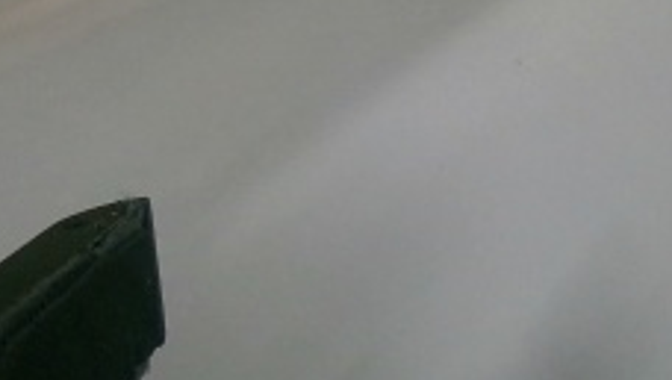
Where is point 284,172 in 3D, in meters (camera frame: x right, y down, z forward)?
(-0.013, -0.005, 0.173)

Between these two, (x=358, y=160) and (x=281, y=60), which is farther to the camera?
(x=281, y=60)

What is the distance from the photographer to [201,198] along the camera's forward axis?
16.7cm

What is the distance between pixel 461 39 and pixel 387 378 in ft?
0.379

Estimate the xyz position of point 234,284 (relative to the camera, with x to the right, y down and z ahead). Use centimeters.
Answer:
(-2.3, 2.2, 15.3)

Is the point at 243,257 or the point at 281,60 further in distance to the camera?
the point at 281,60

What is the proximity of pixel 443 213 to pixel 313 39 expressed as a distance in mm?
75

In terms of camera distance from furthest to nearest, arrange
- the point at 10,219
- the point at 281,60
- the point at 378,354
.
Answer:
the point at 281,60 > the point at 10,219 > the point at 378,354

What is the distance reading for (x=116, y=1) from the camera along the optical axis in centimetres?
21.3

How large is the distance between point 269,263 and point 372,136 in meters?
0.048

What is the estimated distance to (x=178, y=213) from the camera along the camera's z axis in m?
0.165

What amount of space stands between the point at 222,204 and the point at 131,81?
53 mm

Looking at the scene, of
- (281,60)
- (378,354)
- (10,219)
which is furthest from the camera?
(281,60)

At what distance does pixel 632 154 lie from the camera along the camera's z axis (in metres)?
0.178

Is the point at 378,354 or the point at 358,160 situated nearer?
the point at 378,354

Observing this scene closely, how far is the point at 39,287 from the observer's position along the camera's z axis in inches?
2.59

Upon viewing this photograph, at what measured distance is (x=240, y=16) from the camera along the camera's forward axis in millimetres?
210

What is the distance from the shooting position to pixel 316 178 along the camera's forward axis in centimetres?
17.1

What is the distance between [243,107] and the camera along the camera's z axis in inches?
7.33

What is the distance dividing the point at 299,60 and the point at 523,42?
0.074 metres

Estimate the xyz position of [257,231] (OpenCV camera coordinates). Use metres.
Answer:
(-0.019, 0.010, 0.162)

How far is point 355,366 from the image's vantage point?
0.141 metres

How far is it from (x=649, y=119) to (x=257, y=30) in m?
0.125
